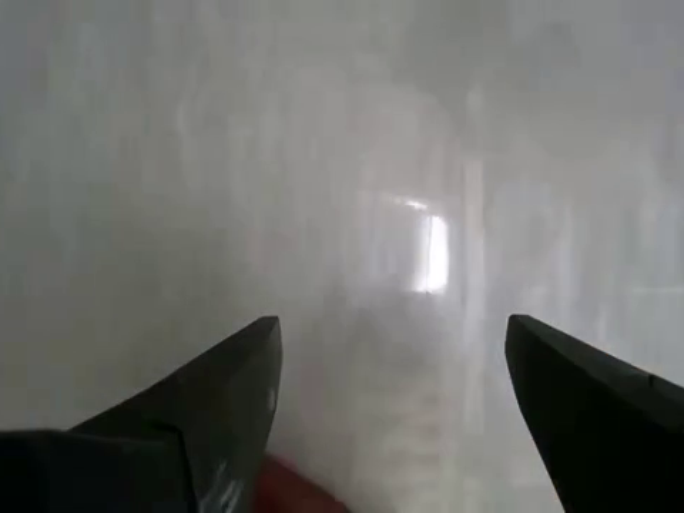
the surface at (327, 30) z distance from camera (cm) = 18.9
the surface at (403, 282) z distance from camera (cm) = 18.9
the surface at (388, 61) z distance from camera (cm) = 19.1
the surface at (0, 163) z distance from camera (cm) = 17.6
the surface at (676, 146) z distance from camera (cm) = 20.3
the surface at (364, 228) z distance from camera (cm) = 18.9
